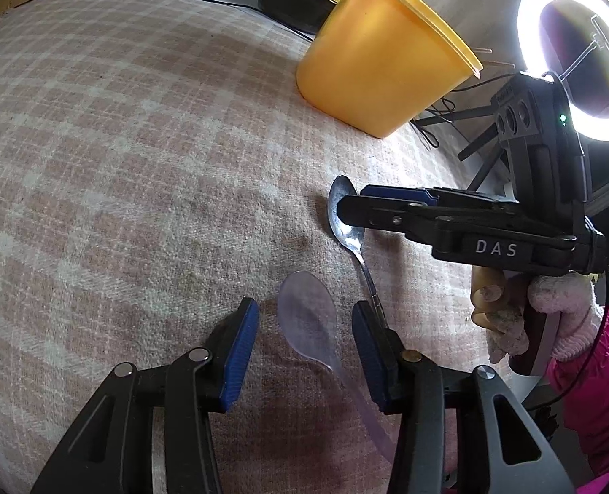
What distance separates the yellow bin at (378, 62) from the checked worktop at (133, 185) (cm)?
19.8 cm

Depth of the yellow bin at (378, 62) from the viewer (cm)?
16.6 cm

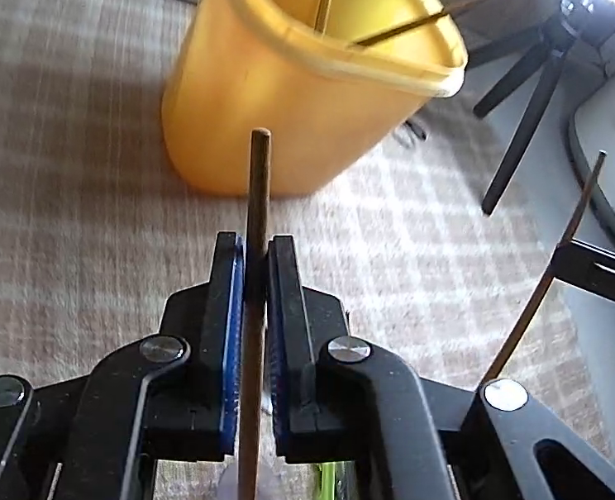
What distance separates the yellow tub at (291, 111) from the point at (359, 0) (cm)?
12.2 cm

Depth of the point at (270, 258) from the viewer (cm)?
11.5 cm

